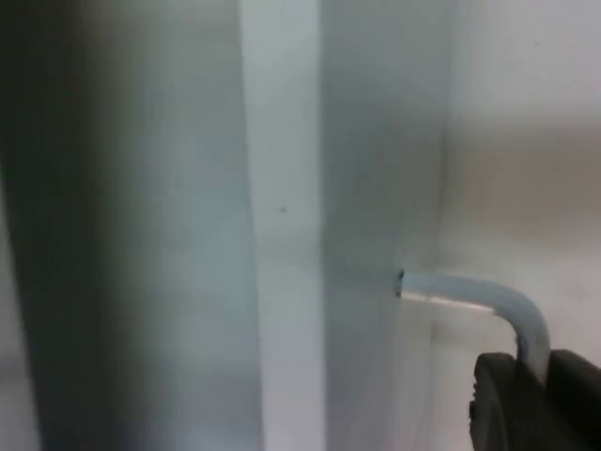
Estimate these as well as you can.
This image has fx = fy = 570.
Report the depth value at the spot at pixel (514, 242). I need it in millimetres. Answer: 142
Is the spot at pixel (457, 404) nearer the camera than the spot at pixel (515, 21) is? Return a boolean. Answer: False
Range to the spot at pixel (505, 264)? I need it in millimetres. Answer: 144
How far does the camera sit from the spot at pixel (489, 256)? I need it in millimetres. Answer: 145
